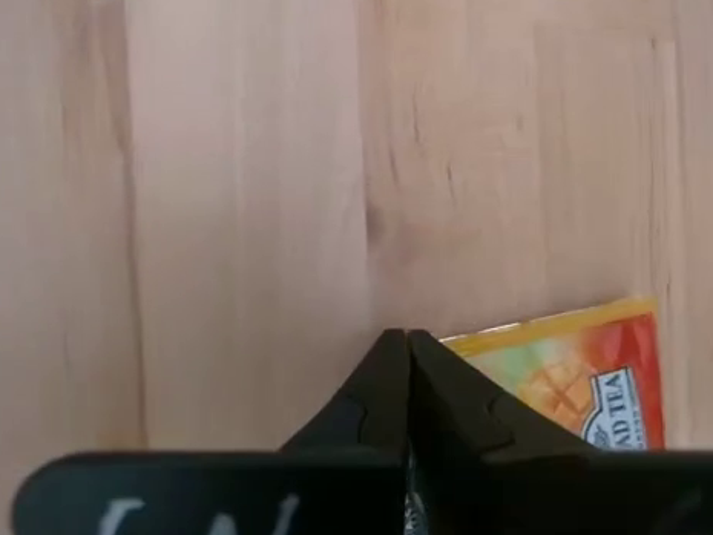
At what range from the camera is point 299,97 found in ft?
0.32

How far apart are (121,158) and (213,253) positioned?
2.2cm

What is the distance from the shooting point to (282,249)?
95mm

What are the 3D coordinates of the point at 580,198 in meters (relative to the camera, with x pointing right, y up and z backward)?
(0.058, 0.018, -0.127)

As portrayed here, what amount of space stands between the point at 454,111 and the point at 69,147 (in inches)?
3.05

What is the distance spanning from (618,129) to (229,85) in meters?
0.10

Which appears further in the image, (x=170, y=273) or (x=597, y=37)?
(x=597, y=37)

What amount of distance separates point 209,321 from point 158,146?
0.103ft

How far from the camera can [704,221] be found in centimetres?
14.5

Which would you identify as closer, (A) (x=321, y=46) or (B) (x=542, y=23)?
(A) (x=321, y=46)

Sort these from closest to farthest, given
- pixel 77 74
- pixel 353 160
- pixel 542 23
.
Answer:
pixel 77 74 → pixel 353 160 → pixel 542 23

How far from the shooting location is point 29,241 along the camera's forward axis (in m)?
0.08

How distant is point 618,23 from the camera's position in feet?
0.43

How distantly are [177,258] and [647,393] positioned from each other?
0.374 feet

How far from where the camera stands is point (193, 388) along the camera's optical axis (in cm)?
8.7

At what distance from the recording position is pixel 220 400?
0.09 meters

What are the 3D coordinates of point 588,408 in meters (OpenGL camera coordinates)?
(0.053, -0.033, -0.113)

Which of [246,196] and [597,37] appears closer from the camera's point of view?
[246,196]

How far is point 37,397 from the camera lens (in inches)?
3.06

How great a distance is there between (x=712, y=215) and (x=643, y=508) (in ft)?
0.48

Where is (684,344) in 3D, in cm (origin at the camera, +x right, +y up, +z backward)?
(9.5, -2.2, -14.2)

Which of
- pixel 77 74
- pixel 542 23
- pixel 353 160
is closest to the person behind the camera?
pixel 77 74

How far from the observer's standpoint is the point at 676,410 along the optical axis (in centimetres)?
14.1
